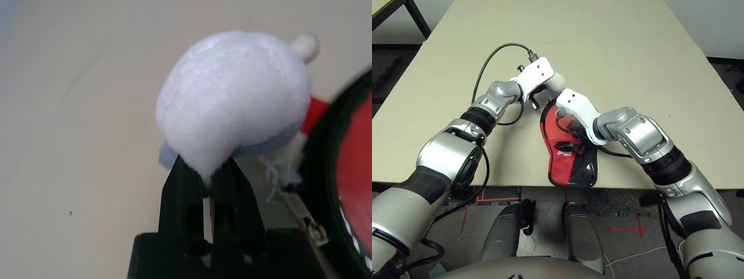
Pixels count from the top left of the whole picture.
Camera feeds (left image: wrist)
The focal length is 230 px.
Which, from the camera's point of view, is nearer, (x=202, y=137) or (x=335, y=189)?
(x=202, y=137)

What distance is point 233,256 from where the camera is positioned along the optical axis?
58 millimetres

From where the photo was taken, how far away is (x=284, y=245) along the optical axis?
0.198 ft

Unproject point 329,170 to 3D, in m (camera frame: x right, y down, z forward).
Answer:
(0.085, 0.018, 0.136)

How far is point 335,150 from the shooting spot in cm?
13.9

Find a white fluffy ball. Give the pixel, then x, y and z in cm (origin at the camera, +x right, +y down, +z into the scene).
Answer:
[235, 98], at (1.9, -1.6, 8.9)

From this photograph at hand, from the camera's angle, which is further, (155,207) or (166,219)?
(155,207)

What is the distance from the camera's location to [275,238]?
2.46 inches

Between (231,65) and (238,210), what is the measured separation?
55 millimetres

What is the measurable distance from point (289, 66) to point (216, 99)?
0.116 ft

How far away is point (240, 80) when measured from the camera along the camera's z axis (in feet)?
0.294

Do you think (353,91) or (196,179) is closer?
(196,179)

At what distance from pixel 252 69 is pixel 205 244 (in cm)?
6.6

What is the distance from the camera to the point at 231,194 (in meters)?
0.084

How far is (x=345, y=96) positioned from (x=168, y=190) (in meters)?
0.138

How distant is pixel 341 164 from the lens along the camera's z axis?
136mm

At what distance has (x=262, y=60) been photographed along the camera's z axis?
0.303 ft

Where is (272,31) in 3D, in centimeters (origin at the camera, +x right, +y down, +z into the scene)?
(7.8, -10.1, 20.9)
